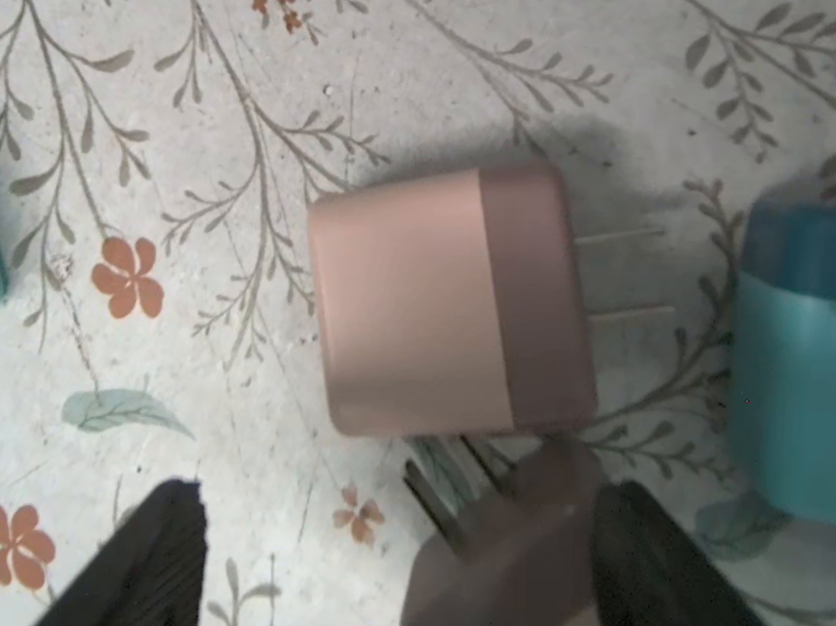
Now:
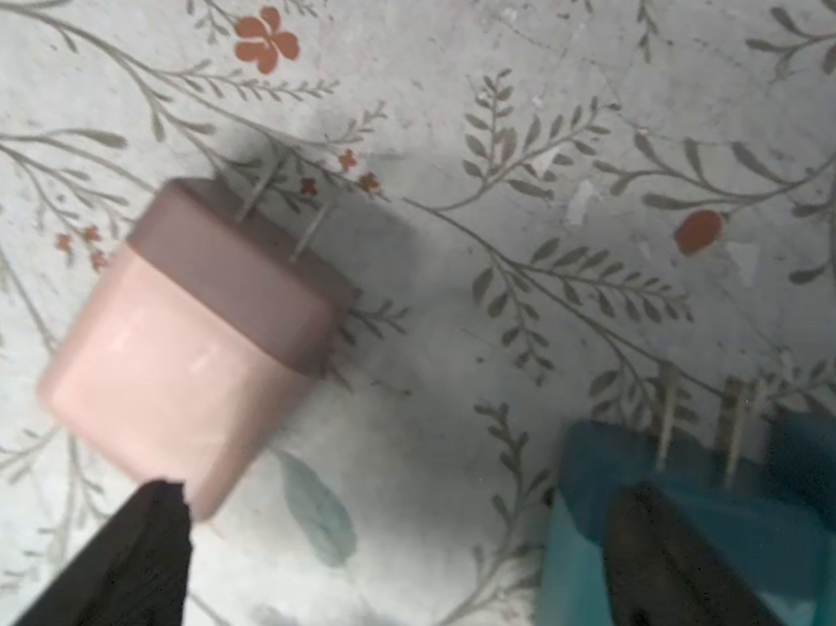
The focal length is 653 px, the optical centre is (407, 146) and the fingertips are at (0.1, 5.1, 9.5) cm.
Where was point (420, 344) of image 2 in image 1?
[623, 114]
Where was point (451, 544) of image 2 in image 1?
[650, 324]
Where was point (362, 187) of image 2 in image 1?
out of view
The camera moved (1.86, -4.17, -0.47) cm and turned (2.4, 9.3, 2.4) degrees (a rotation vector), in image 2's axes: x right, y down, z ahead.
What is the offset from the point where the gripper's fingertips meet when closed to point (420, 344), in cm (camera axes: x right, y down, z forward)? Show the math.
In image 1: (623, 114)
Lens distortion: small
Without the rotation = (623, 114) rotated by (-2.4, -9.3, -2.4) degrees = (509, 136)
Disparity in y = 136 - 344 = -208 px
Pixels from centre = 136 - 146 = -10 px
Depth = (focal length * move down - pixels from centre * move ahead) / disparity = (653 * (-4.17) - (-10) * (-0.47)) / (-208) = (-2723.01 - 4.7) / (-208) = -2727.71 / (-208) = 13.1 cm
Right of the camera: about 0.3 cm
Down from the camera: about 3.7 cm
Offset = (right, down, depth) - fingertips = (0.3, 3.7, 13.1) - (0.1, 5.1, 9.5) = (0.2, -1.4, 3.6) cm
Between the fingers? no
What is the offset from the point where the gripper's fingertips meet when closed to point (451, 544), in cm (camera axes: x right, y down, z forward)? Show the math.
In image 1: (650, 324)
Lens distortion: small
Without the rotation = (650, 324) rotated by (-2.4, -9.3, -2.4) degrees = (545, 337)
Disparity in y = 337 - 544 = -207 px
Pixels from centre = 337 - 146 = 191 px
Depth = (focal length * move down - pixels from centre * move ahead) / disparity = (653 * (-4.17) - 191 * (-0.47)) / (-207) = (-2723.01 - (-89.77)) / (-207) = -2633.24 / (-207) = 12.7 cm
Right of the camera: about 0.9 cm
Down from the camera: about 7.2 cm
Offset = (right, down, depth) - fingertips = (0.9, 7.2, 12.7) - (0.1, 5.1, 9.5) = (0.8, 2.1, 3.2) cm
Between the fingers? no
